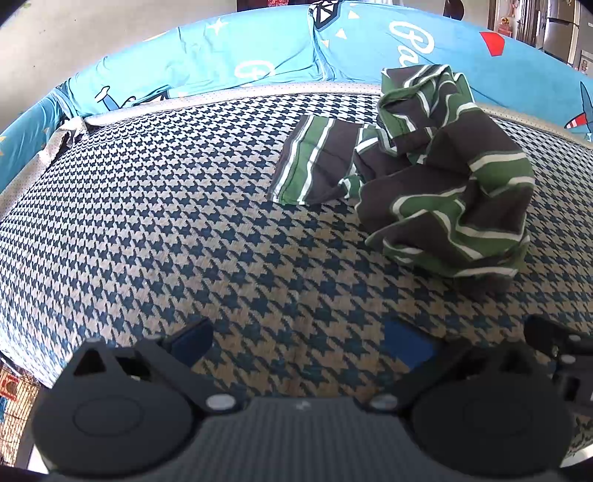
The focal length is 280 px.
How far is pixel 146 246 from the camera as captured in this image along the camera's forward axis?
253 mm

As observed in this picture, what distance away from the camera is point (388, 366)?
0.550 feet

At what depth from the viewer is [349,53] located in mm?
392

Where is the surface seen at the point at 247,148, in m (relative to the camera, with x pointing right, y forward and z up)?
(-0.072, 0.337, 0.140)

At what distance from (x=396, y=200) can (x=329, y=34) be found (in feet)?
1.319

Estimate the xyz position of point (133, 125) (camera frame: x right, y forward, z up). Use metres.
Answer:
(-0.350, 0.449, 0.270)

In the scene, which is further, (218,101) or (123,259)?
(218,101)

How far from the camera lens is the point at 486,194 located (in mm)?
176

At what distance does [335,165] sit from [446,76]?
164mm

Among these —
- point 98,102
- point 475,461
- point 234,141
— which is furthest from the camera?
point 98,102

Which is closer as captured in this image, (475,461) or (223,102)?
(475,461)

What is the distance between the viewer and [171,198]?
0.298 metres

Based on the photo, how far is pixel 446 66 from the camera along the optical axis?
213 millimetres

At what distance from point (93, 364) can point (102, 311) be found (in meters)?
0.182

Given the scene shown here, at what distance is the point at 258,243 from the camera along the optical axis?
245mm

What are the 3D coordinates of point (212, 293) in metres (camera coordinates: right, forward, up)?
(-0.073, 0.214, -0.031)

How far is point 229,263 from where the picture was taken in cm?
23.2

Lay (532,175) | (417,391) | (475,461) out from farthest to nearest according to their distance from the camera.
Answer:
1. (532,175)
2. (417,391)
3. (475,461)

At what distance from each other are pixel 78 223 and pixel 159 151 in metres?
0.168

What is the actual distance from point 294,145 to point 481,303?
0.870 ft

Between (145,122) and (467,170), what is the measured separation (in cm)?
55.6

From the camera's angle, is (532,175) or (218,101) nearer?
(532,175)

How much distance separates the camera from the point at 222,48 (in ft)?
1.342
